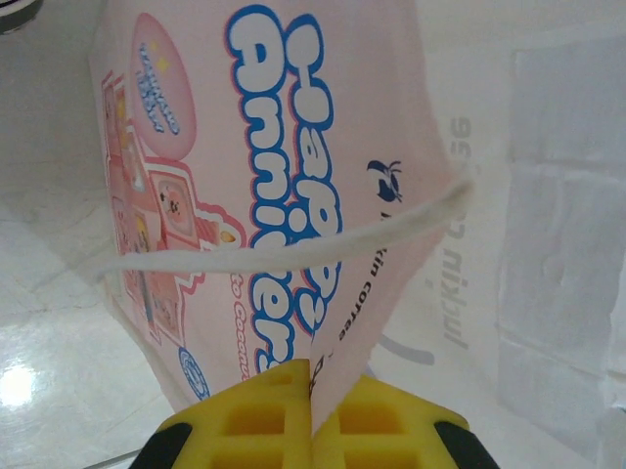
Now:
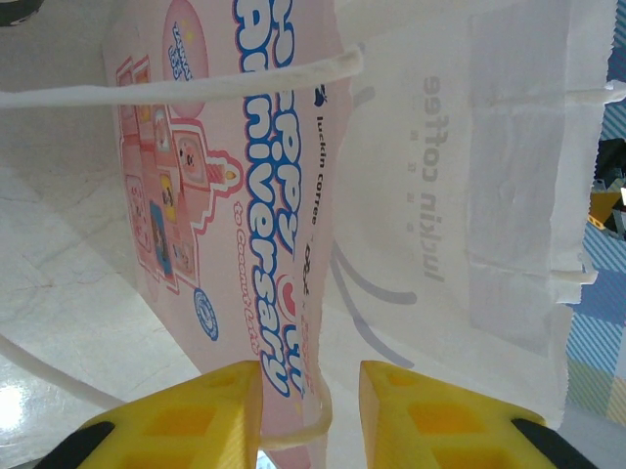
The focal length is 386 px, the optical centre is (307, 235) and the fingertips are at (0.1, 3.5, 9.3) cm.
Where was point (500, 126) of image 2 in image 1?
[547, 189]
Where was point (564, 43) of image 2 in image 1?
out of view
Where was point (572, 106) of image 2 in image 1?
out of view
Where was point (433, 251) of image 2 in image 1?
[456, 315]
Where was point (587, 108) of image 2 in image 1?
out of view
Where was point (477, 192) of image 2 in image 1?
[514, 262]
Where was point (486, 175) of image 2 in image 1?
[527, 244]
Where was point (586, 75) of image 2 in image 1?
out of view
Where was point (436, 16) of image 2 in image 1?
[471, 46]
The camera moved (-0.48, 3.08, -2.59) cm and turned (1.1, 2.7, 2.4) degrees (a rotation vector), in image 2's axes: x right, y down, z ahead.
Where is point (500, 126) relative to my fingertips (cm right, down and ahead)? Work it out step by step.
Same point in image 1: (547, 189)
Lens distortion: small
Corrected for the turn = (547, 189) rotated by (-1.1, -2.7, -2.4) degrees = (520, 188)
Disparity in y = 188 - 126 = 62 px
Pixels from centre = 188 - 235 = -47 px
Depth = (focal length × move down - pixels from centre × move ahead) / disparity = (386 × 3.08 - (-47) × (-2.59)) / 62 = (1188.88 - 121.73) / 62 = 1067.15 / 62 = 17.2 cm
Right of the camera = (x - centre x) × depth / focal length = (500 - 307) × 17.2 / 386 = 8.6 cm
Down from the camera = (y - centre y) × depth / focal length = (126 - 235) × 17.2 / 386 = -4.9 cm
From the fingertips = (right, down, depth) - fingertips = (8.6, -4.9, 17.2) - (0.1, 3.5, 9.3) = (8.5, -8.4, 7.9) cm
Is that point where the fingertips would close? no
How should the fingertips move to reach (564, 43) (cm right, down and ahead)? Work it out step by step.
Same point in image 1: out of view, so can't triangulate
Depth ≈ 14.0 cm
Right of the camera ≈ 9.5 cm
Down from the camera ≈ -7.1 cm
From the fingertips = (right, down, depth) - fingertips = (9.5, -7.1, 14.0) - (0.1, 3.5, 9.3) = (9.4, -10.6, 4.7) cm
Is that point where the fingertips would close? no
